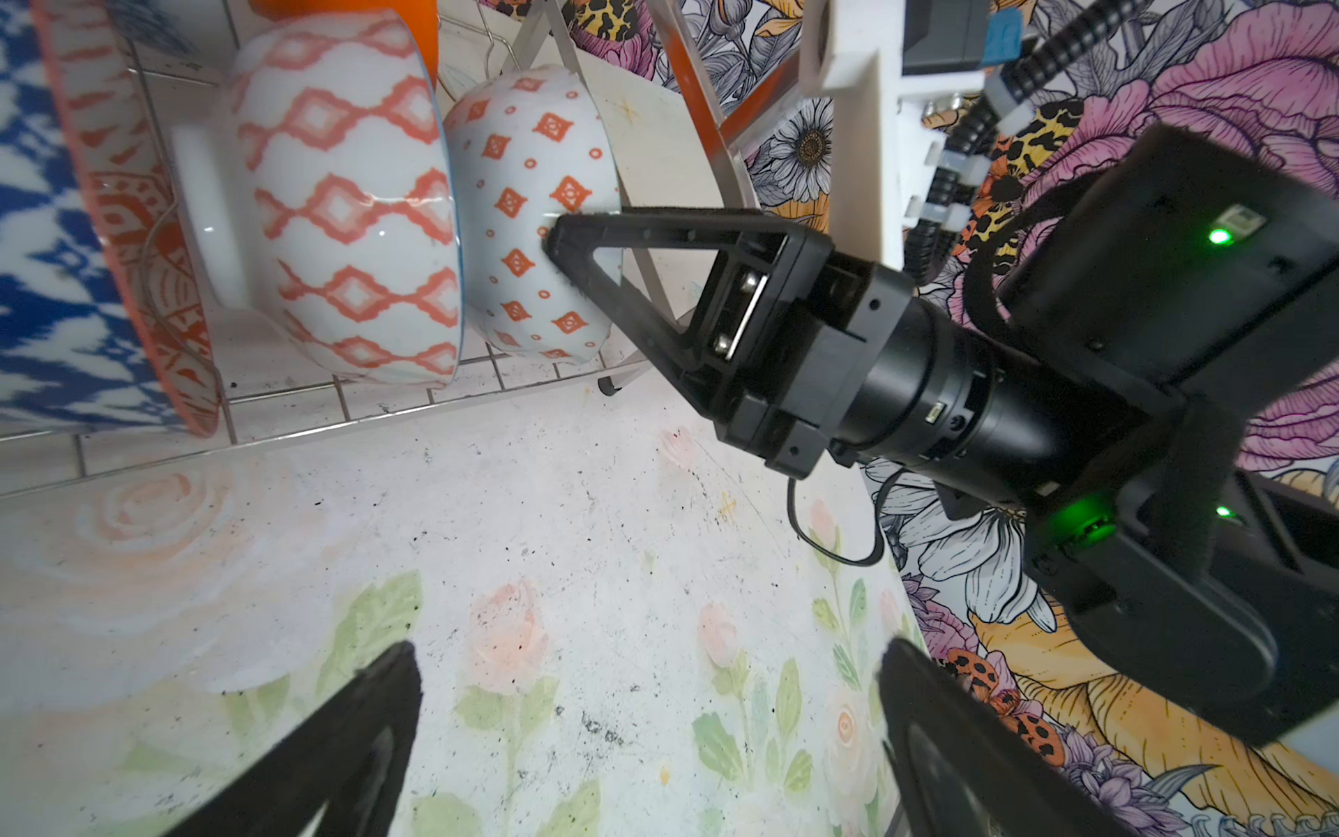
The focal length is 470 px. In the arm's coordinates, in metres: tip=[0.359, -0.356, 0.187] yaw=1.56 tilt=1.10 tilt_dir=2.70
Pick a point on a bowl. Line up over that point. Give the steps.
Bowl: at (314, 161)
Going straight down, the gripper lands at: (402, 669)
Offset right in the image ≈ -0.081 m
Offset up in the image ≈ 0.105 m
Image right, in the arm's axes = (cos(yaw), sin(yaw)) = (cos(1.56), sin(1.56)) = (0.011, 1.000)
Image up, in the arm's axes = (-sin(yaw), cos(yaw)) = (-1.000, 0.011)
Move = offset right × image right + offset up × image up = -0.081 × (0.011, 1.000) + 0.105 × (-1.000, 0.011) = (-0.106, -0.080) m
Target = tip + move = (0.359, -0.356) + (-0.106, -0.080) = (0.253, -0.436) m
Distance to move = √((-0.106)² + (-0.080)²) = 0.133 m
Lined up to begin with (within 0.02 m)? 0.133 ≥ 0.02, so no
